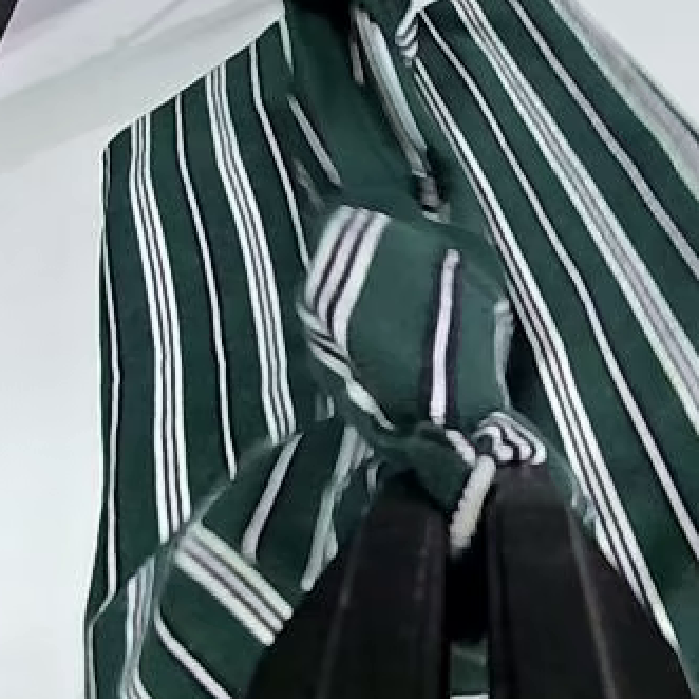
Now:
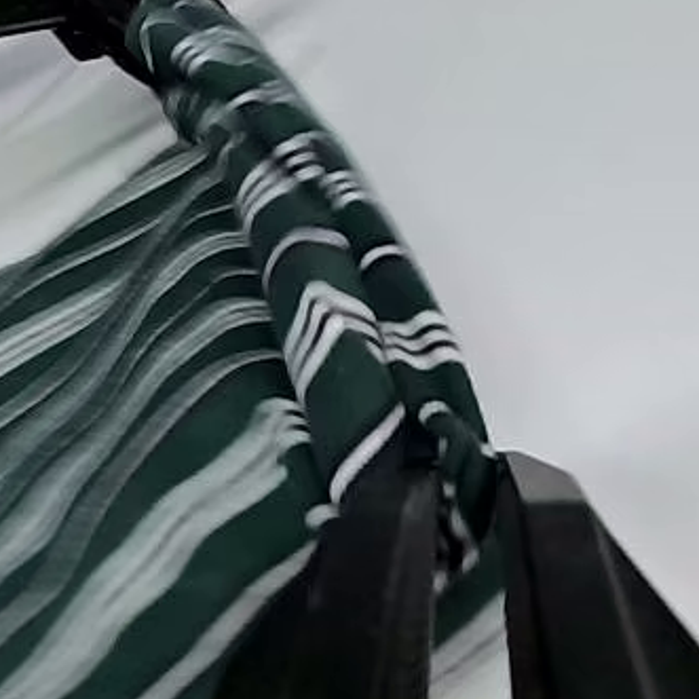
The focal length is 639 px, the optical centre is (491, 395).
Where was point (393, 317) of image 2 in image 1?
moved
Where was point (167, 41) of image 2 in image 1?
moved
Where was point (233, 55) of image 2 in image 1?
moved
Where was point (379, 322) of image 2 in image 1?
moved
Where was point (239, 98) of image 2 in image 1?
moved
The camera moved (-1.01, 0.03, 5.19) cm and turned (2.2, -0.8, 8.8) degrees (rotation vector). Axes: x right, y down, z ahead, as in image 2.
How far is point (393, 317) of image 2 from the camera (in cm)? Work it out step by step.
In image 1: it moved, so can't triangulate
Depth ≈ 13.9 cm
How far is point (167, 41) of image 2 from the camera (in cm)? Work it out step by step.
In image 1: it moved, so can't triangulate
Depth ≈ 20.5 cm
